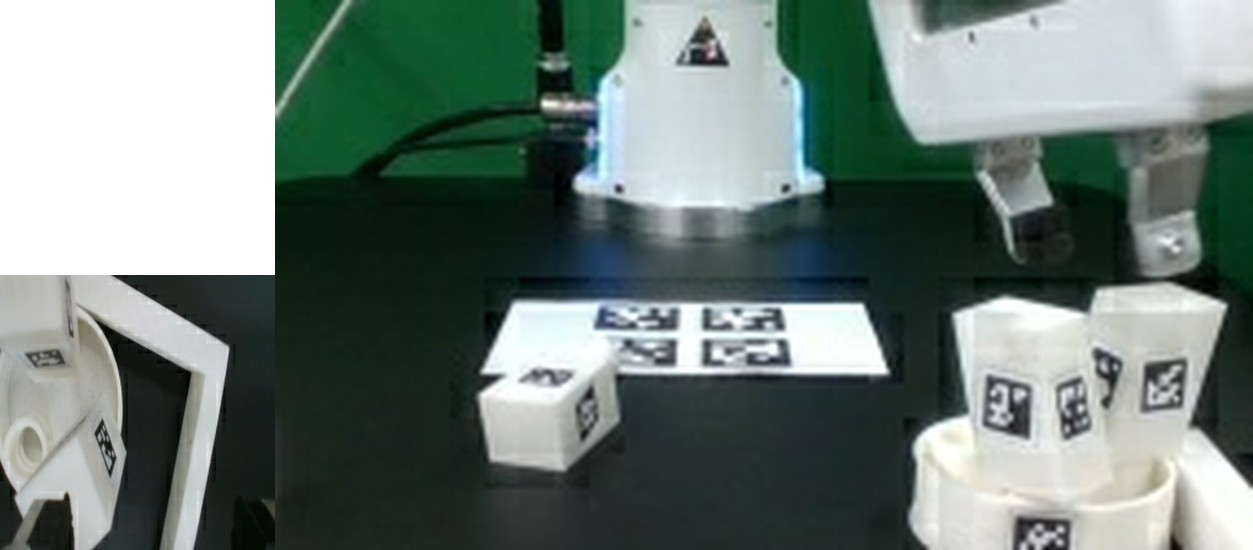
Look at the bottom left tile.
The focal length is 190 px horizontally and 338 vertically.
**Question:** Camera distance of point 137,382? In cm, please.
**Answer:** Close to 20.2 centimeters.

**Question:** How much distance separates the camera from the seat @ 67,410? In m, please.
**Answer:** Estimated at 0.184 meters.

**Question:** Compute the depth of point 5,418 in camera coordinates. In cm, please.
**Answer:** I'd estimate 17.1 centimeters.

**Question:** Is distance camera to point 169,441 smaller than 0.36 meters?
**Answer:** yes

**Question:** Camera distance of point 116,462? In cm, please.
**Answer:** About 14.2 centimeters from the camera.

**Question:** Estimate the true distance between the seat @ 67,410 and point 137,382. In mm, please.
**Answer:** ~69 millimeters

